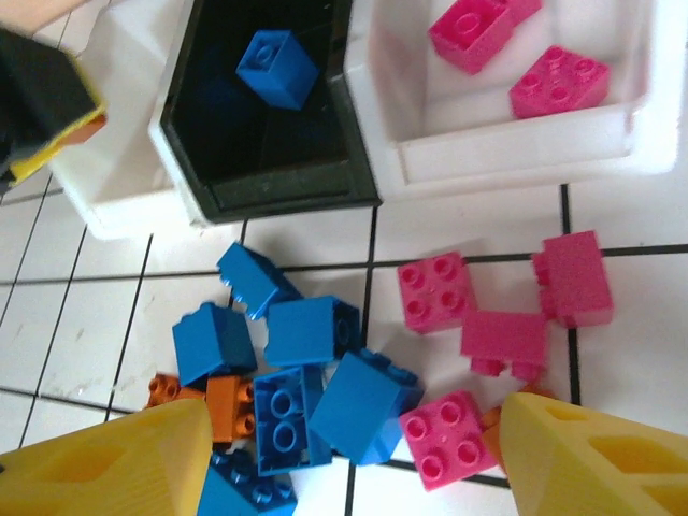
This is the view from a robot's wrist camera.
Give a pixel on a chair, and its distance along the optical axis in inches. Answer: chair not visible
